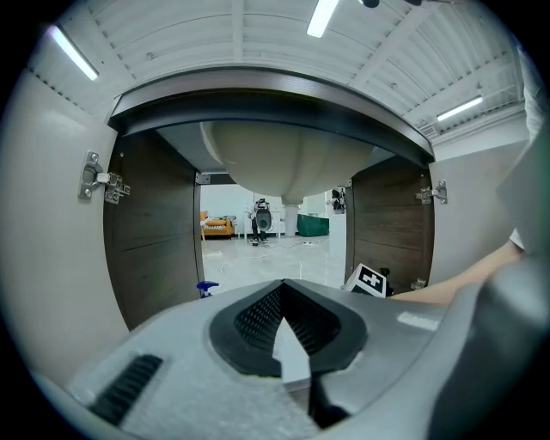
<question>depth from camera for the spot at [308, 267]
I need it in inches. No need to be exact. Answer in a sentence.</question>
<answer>The estimated depth of the spot at [308, 267] from the camera is 53 in.</answer>
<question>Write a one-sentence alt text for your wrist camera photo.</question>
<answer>A gripper reaches into an open, backless cabinet beneath a sink, with a bright white room visible beyond.</answer>
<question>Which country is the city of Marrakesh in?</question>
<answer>Morocco</answer>
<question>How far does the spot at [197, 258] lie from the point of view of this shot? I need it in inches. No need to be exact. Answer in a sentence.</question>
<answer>Looking through the camera, the spot at [197, 258] is about 19 in away.</answer>
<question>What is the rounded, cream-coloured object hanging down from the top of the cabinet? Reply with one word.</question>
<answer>Sink</answer>
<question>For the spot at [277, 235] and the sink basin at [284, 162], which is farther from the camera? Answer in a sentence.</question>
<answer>Of the two, the spot at [277, 235] and the sink basin at [284, 162], the farther is the spot at [277, 235].</answer>
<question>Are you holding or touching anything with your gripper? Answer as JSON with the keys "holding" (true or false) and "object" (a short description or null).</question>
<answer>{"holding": false, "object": null}</answer>
